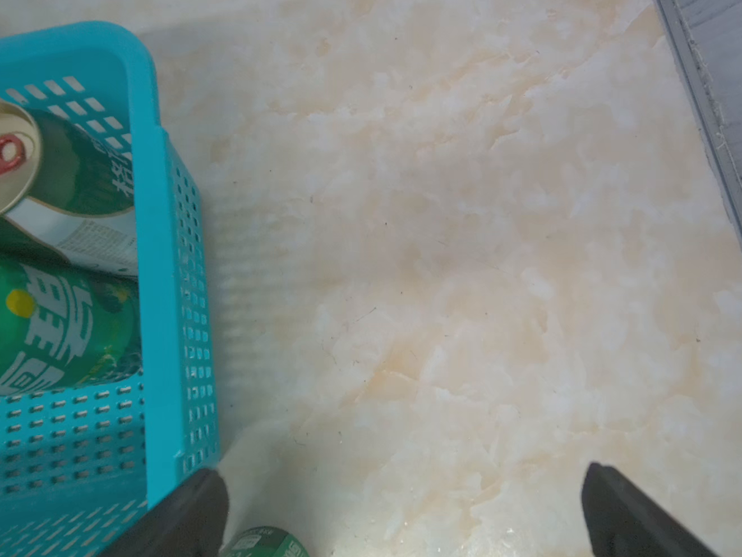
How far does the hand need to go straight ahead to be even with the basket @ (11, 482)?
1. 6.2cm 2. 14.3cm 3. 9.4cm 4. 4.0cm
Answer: 3.
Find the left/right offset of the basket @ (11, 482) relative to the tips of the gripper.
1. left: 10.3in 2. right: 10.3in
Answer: 1.
